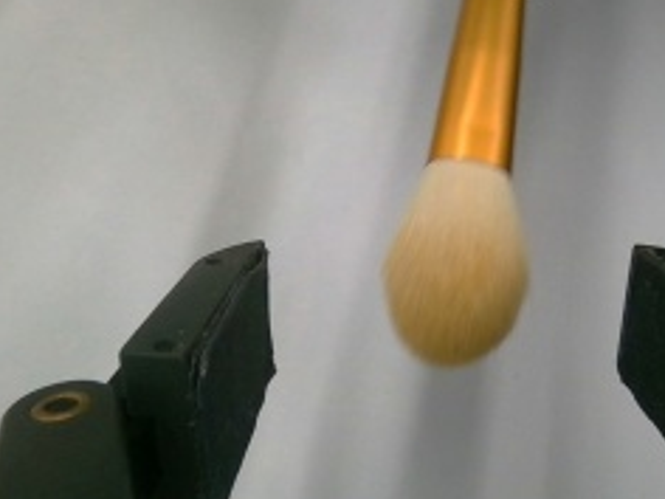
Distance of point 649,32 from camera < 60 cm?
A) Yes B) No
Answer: A
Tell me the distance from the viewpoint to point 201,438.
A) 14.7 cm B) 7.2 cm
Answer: B
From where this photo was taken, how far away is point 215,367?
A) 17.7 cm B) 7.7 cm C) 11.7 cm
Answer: B
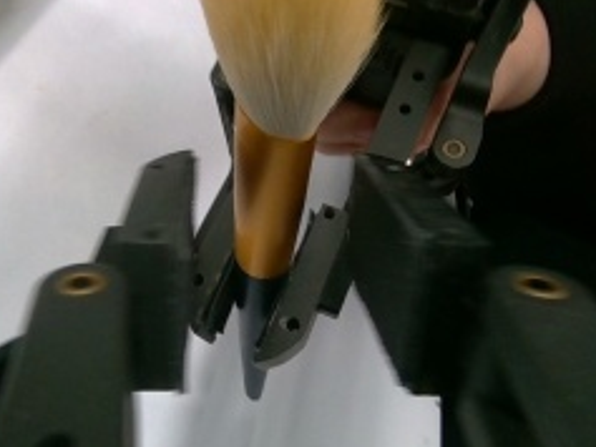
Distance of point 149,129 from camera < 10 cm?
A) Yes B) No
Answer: B
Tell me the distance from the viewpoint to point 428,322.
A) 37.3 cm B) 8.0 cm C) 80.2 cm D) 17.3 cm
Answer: B
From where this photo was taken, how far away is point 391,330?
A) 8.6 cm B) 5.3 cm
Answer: A
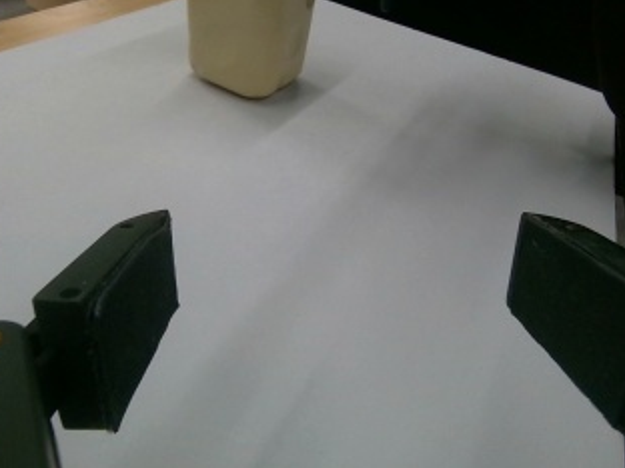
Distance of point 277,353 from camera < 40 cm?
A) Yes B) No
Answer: A
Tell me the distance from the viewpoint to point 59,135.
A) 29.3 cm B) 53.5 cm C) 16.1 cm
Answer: A
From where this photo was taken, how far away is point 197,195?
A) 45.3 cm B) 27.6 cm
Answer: B
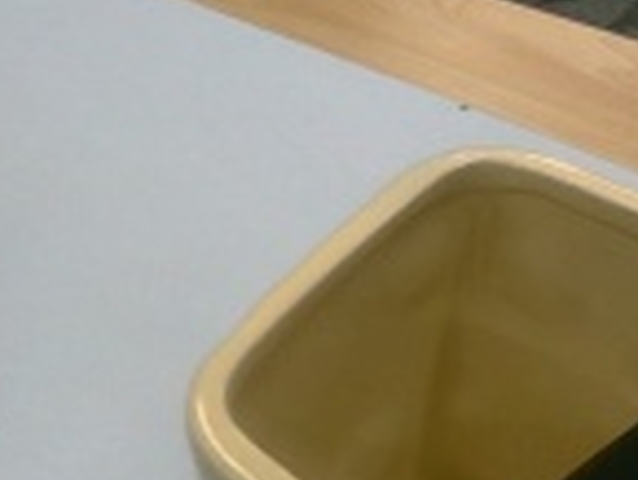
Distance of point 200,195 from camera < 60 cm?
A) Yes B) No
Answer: A
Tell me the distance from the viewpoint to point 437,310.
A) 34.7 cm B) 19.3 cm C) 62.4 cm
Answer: B
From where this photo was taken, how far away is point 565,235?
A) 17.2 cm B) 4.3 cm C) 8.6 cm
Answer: A
